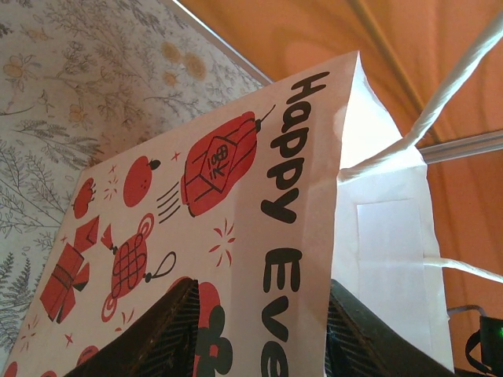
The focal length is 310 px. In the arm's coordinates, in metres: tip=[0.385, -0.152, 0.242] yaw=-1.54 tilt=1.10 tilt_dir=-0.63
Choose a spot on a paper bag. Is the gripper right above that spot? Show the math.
Paper bag: at (222, 202)
Going straight down, the gripper lands at: (28, 291)
Error right in the image ≈ 0.016 m
Error up in the image ≈ 0.040 m
Image right, in the arm's axes = (cos(yaw), sin(yaw)) = (cos(-1.54), sin(-1.54)) = (0.031, -1.000)
Image up, in the arm's axes = (-sin(yaw), cos(yaw)) = (1.000, 0.031)
Move = error right × image right + error up × image up = 0.016 × (0.031, -1.000) + 0.040 × (1.000, 0.031) = (0.040, -0.015) m
Target = tip + move = (0.385, -0.152) + (0.040, -0.015) = (0.425, -0.167) m
Distance to move = √(0.040² + (-0.015)²) = 0.043 m
Lined up (within 0.02 m)? 0.043 ≥ 0.02, so no
